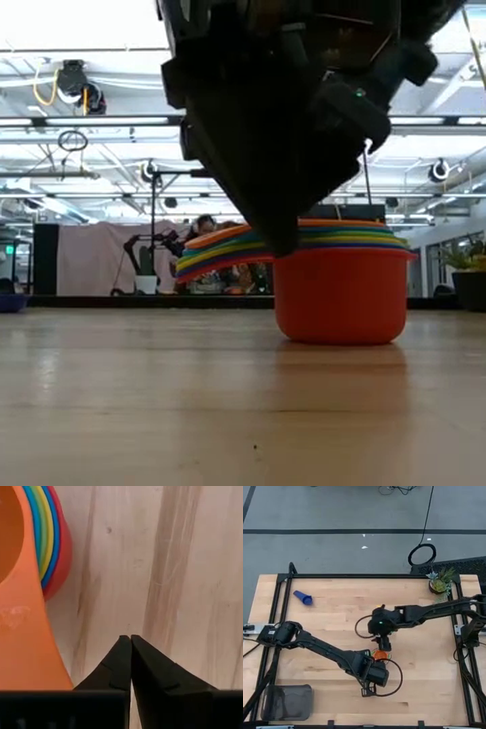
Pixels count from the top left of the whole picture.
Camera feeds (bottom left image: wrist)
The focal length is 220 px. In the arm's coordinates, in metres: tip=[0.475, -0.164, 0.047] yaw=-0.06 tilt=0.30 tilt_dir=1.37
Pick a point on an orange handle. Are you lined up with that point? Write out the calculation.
Orange handle: at (21, 640)
Where the gripper would land: (122, 633)
Gap right in the image ≈ -0.047 m
Gap up in the image ≈ 0.008 m (measured in the arm's xy plane; from this camera angle, the point appears below the landing spot)
Image right, in the arm's axes = (cos(yaw), sin(yaw)) = (cos(-0.06), sin(-0.06)) = (0.998, -0.060)
Image up, in the arm's axes = (-sin(yaw), cos(yaw)) = (0.060, 0.998)
Move = gap right × image right + gap up × image up = -0.047 × (0.998, -0.060) + 0.008 × (0.060, 0.998) = (-0.046, 0.011) m
Goal = tip + move = (0.475, -0.164) + (-0.046, 0.011) = (0.429, -0.153) m
Distance to move = √((-0.046)² + 0.011²) = 0.047 m
Lined up (within 0.02 m)? 0.047 ≥ 0.02, so no
